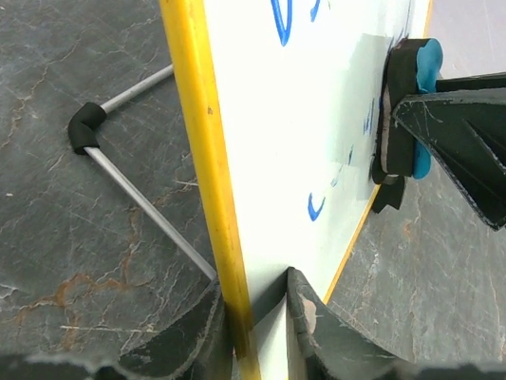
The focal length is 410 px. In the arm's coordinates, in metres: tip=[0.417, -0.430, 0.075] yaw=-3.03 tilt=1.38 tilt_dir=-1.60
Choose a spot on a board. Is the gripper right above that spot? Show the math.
Board: pixel (279, 59)
Going straight down, the gripper lands at: (259, 280)
Error right in the image ≈ -0.038 m, after correcting for the viewing angle (in raw pixels, the point is right of the landing spot)
Error up in the image ≈ 0.029 m
Image right, in the arm's axes = (cos(yaw), sin(yaw)) = (cos(-3.03), sin(-3.03)) = (-0.994, -0.111)
Image up, in the arm's axes = (-sin(yaw), cos(yaw)) = (0.111, -0.994)
Move = error right × image right + error up × image up = -0.038 × (-0.994, -0.111) + 0.029 × (0.111, -0.994) = (0.041, -0.025) m
New position = tip + move = (0.417, -0.430) + (0.041, -0.025) = (0.458, -0.455) m
Distance to move = √(0.041² + (-0.025)²) = 0.048 m
Lined up (within 0.02 m)? 0.048 ≥ 0.02, so no
